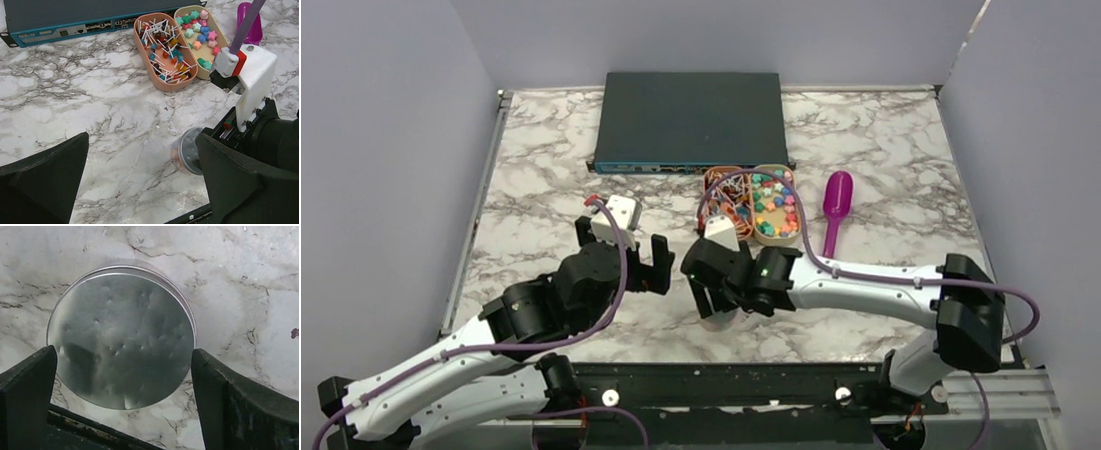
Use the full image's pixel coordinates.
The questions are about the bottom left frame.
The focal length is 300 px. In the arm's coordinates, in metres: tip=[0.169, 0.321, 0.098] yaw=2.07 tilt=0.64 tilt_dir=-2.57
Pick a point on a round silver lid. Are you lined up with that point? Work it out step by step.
Round silver lid: at (123, 335)
Where the gripper would land if lowered vertically: (125, 346)
Error right in the picture ≈ -0.001 m
Error up in the picture ≈ 0.006 m
Picture right, in the arm's axes = (cos(yaw), sin(yaw)) = (cos(2.07), sin(2.07)) = (-0.479, 0.878)
Picture up, in the arm's axes = (-sin(yaw), cos(yaw)) = (-0.878, -0.479)
Move = error right · picture right + error up · picture up = -0.001 · (-0.479, 0.878) + 0.006 · (-0.878, -0.479) = (-0.005, -0.004) m
Goal = tip + move = (0.169, 0.321) + (-0.005, -0.004) = (0.164, 0.317) m
Distance to move = √((-0.005)² + (-0.004)²) = 0.006 m
Lined up (within 0.02 m)? 0.006 < 0.02, so yes
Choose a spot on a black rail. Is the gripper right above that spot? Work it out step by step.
Black rail: at (116, 439)
Where the gripper would land if lowered vertically: (125, 346)
Error right in the picture ≈ -0.017 m
Error up in the picture ≈ -0.111 m
Picture right, in the arm's axes = (cos(yaw), sin(yaw)) = (cos(2.07), sin(2.07)) = (-0.479, 0.878)
Picture up, in the arm's axes = (-sin(yaw), cos(yaw)) = (-0.878, -0.479)
Move = error right · picture right + error up · picture up = -0.017 · (-0.479, 0.878) + (-0.111) · (-0.878, -0.479) = (0.106, 0.038) m
Goal = tip + move = (0.169, 0.321) + (0.106, 0.038) = (0.275, 0.359) m
Distance to move = √(0.106² + 0.038²) = 0.113 m
Lined up (within 0.02 m)? 0.113 ≥ 0.02, so no
